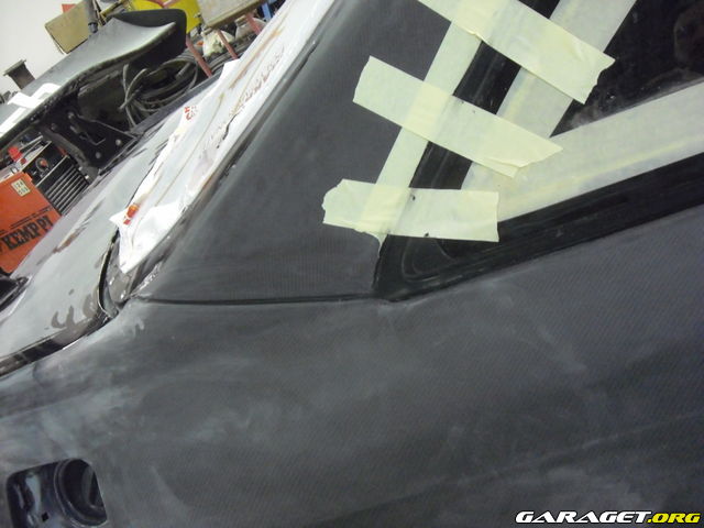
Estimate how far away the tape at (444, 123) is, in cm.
74.9
